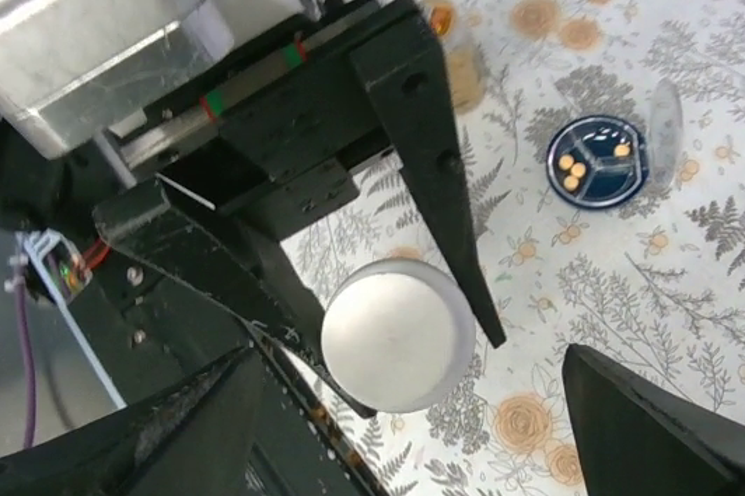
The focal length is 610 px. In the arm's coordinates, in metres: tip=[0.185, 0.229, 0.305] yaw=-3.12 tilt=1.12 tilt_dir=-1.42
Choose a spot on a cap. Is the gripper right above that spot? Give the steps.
Cap: at (397, 335)
Going straight down, the gripper lands at: (432, 363)
Gap right in the image ≈ -0.010 m
Gap up in the image ≈ 0.008 m
Image right, in the arm's axes = (cos(yaw), sin(yaw)) = (cos(-3.12), sin(-3.12)) = (-1.000, -0.022)
Image up, in the arm's axes = (-sin(yaw), cos(yaw)) = (0.022, -1.000)
Move = gap right × image right + gap up × image up = -0.010 × (-1.000, -0.022) + 0.008 × (0.022, -1.000) = (0.010, -0.008) m
Target = tip + move = (0.185, 0.229) + (0.010, -0.008) = (0.195, 0.221) m
Length of the move = √(0.010² + (-0.008)²) = 0.013 m
Lined up (within 0.02 m)? 0.013 < 0.02, so yes
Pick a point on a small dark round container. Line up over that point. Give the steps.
Small dark round container: at (598, 159)
Going straight down, the gripper lands at: (432, 363)
Gap right in the image ≈ 0.060 m
Gap up in the image ≈ 0.174 m
Image right, in the arm's axes = (cos(yaw), sin(yaw)) = (cos(-3.12), sin(-3.12)) = (-1.000, -0.022)
Image up, in the arm's axes = (-sin(yaw), cos(yaw)) = (0.022, -1.000)
Move = gap right × image right + gap up × image up = 0.060 × (-1.000, -0.022) + 0.174 × (0.022, -1.000) = (-0.056, -0.175) m
Target = tip + move = (0.185, 0.229) + (-0.056, -0.175) = (0.129, 0.054) m
Length of the move = √((-0.056)² + (-0.175)²) = 0.184 m
Lined up before the move (within 0.02 m)? 0.184 ≥ 0.02, so no
